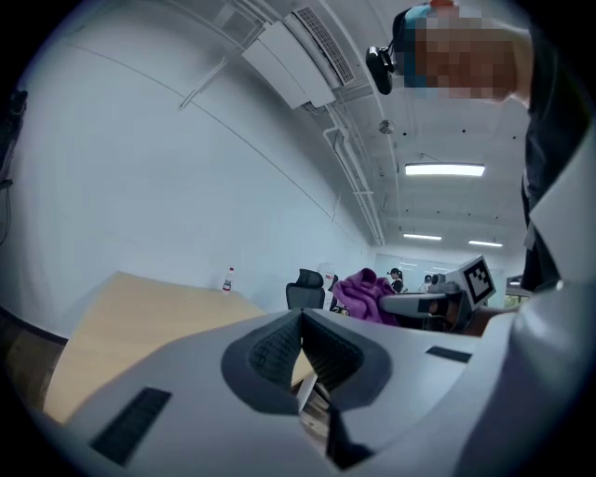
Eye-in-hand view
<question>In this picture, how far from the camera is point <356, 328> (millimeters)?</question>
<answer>It's roughly 70 mm from the lens.</answer>
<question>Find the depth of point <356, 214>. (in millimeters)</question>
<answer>Looks like 3533 mm.</answer>
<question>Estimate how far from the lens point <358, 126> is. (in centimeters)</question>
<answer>It's about 195.8 cm away.</answer>
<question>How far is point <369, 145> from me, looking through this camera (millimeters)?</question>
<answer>It's about 2249 mm away.</answer>
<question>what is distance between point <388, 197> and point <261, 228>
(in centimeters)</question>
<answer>The distance is about 402.8 cm.</answer>
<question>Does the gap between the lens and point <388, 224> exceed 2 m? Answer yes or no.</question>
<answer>Yes</answer>
